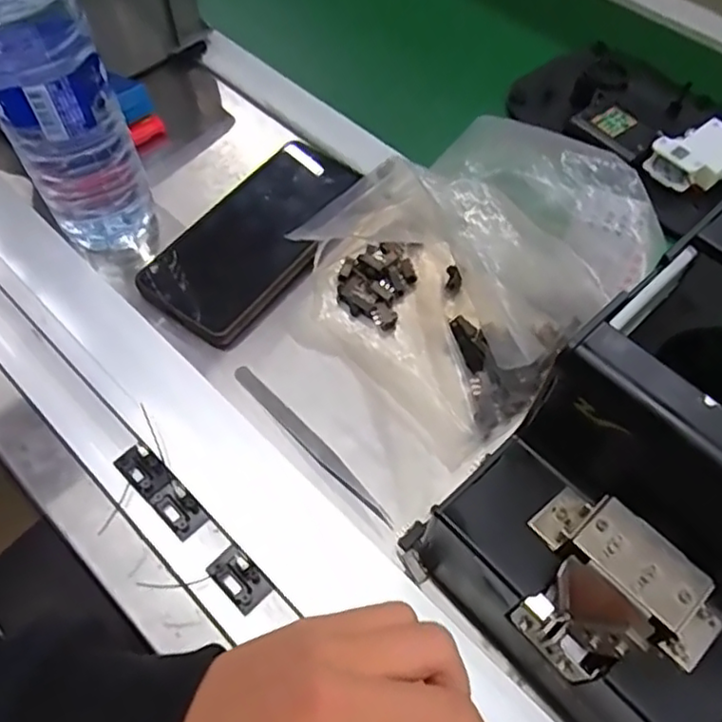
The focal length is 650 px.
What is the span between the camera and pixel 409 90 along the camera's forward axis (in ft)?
4.632

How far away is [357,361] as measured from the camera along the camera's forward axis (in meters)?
0.398

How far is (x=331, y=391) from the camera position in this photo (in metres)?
0.387

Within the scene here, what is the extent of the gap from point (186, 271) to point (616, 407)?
0.277 meters

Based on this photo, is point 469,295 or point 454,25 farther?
point 454,25

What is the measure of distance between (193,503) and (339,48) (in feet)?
4.284

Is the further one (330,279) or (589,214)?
(330,279)

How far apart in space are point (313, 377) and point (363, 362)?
0.105 feet

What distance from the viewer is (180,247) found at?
17.11 inches

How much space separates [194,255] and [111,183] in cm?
6.7

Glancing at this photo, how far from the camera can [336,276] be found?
0.428m

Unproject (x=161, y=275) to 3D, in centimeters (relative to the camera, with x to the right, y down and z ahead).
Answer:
(-13.1, -5.6, 42.4)

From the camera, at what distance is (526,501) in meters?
0.270

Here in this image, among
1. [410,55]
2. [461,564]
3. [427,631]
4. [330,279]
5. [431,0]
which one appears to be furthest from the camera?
[410,55]

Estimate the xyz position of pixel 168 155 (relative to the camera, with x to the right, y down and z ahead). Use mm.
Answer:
(-176, -188, 591)

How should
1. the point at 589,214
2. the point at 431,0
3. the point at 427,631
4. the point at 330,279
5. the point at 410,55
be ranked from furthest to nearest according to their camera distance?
the point at 410,55 > the point at 431,0 > the point at 330,279 > the point at 589,214 > the point at 427,631

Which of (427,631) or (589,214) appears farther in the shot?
(589,214)

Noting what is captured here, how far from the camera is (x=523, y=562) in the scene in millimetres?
258

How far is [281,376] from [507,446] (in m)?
0.161

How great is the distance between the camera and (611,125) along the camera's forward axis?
0.485 metres

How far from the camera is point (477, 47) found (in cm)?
130.1

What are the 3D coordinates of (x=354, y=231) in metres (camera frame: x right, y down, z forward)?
(-0.004, -0.083, 0.415)

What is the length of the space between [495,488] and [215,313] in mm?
209
